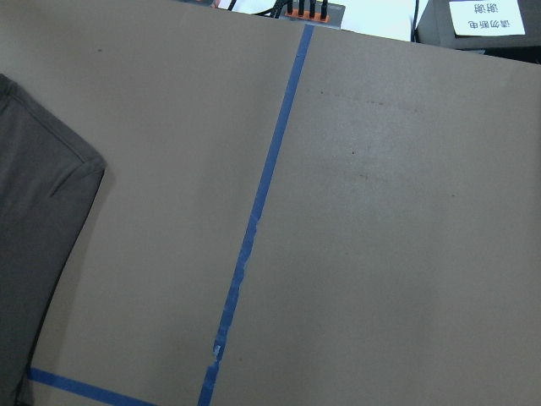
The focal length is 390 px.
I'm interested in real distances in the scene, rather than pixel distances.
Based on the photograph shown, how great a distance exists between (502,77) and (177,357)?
41.5cm

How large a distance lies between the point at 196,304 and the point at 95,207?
0.456ft

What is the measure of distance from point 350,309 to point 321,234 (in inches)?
2.77

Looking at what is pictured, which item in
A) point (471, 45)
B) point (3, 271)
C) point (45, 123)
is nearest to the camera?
point (3, 271)

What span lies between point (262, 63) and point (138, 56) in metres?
0.14

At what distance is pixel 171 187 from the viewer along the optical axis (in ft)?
1.25

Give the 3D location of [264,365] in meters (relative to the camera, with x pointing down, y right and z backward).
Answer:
(0.140, -0.006, -0.334)

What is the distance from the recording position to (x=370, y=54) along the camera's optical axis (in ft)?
1.35

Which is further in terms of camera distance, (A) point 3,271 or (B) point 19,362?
(A) point 3,271

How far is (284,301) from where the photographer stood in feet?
1.14

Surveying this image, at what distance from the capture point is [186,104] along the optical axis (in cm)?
40.7

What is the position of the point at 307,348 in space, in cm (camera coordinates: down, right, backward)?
(12.7, 3.1, -33.6)

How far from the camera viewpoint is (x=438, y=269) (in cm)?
35.0

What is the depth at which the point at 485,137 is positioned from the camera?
15.01 inches

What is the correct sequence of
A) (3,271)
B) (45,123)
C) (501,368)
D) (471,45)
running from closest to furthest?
(501,368) < (3,271) < (45,123) < (471,45)

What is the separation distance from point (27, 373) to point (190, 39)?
14.26 inches

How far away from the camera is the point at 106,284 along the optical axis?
36.0cm

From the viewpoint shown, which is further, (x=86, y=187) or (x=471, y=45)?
(x=471, y=45)

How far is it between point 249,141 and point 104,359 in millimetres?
239

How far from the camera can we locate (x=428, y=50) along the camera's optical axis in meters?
0.41

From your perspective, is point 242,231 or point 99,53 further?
point 99,53

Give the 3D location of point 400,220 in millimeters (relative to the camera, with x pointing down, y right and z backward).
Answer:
(17, 119, -363)

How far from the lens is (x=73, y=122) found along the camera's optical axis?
0.41m
